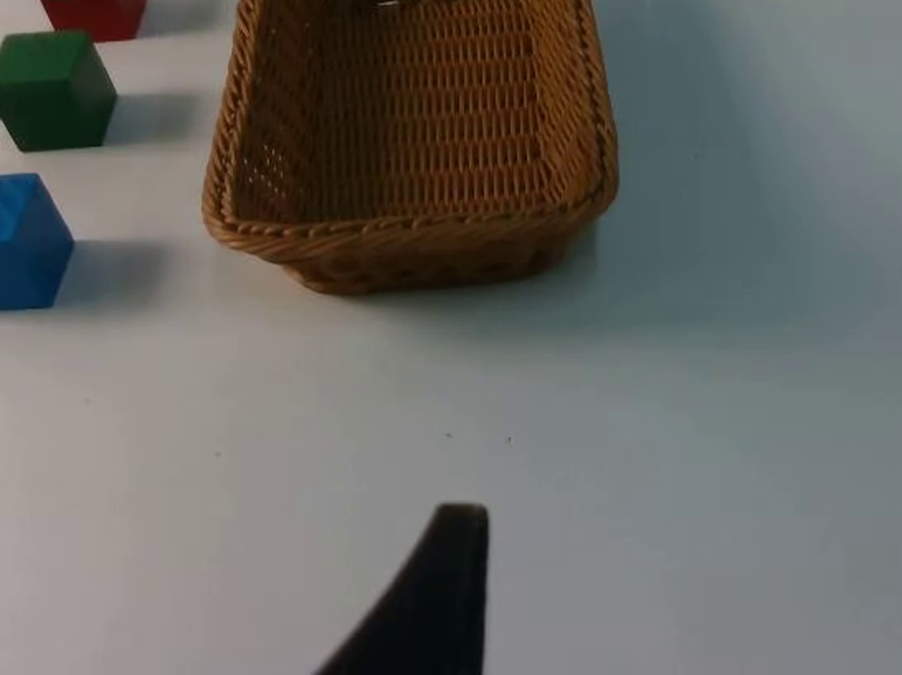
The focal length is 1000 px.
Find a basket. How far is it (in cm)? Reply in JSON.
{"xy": [413, 89], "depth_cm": 60.8}
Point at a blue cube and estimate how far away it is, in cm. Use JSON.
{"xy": [32, 240], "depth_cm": 50.4}
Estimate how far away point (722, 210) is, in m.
0.540
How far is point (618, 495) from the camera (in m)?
0.431
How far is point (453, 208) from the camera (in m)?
0.541
